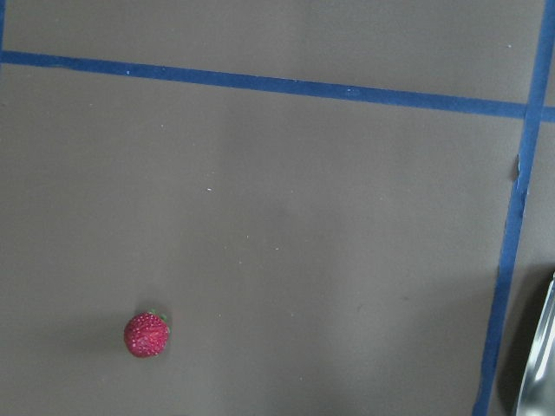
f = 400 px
<question>If you measured straight from pixel 397,150 to pixel 354,373 with a ruler, what would you get?</question>
<answer>It's about 163 mm.</answer>
<question>What's the spatial distance between pixel 268,244 and pixel 195,94?</question>
<answer>That's roughly 123 mm.</answer>
<question>For this image, determine the depth of pixel 195,94.</question>
<answer>293 mm or so.</answer>
<question>Where along the depth axis is pixel 193,211, counting from the camera?</question>
<answer>Its depth is about 299 mm.</answer>
<question>distance camera pixel 240,50</question>
<answer>Maybe 287 mm.</answer>
<question>What's the z-distance of pixel 397,150 from the camera?</question>
<answer>277 mm, roughly.</answer>
